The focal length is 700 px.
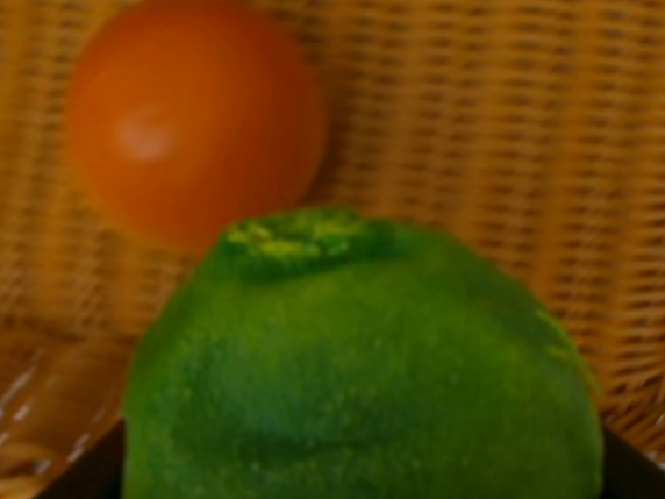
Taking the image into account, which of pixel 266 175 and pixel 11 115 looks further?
pixel 11 115

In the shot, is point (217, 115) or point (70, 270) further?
point (70, 270)

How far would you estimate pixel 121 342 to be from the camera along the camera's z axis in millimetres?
212

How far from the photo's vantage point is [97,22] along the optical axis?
210 millimetres

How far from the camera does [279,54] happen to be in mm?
173

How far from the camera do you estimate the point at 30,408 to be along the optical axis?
18.5 cm

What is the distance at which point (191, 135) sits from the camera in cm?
16.7

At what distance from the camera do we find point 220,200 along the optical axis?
17.2cm

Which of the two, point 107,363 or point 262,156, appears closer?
point 262,156

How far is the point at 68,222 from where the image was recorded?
212 millimetres

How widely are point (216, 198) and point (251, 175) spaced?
0.01 meters

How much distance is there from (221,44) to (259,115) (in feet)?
0.06

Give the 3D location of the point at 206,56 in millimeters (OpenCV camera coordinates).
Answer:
(-30, -46, 167)

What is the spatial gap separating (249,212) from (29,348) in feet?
0.27

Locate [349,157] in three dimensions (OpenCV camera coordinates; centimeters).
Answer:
(0.5, -2.7, 20.9)

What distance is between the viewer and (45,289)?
213 mm

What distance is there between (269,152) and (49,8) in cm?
9.1

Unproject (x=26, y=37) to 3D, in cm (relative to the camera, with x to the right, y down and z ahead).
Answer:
(-9.1, -6.3, 21.0)

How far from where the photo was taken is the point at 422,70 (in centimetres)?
20.9

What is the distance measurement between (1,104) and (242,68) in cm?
8.7
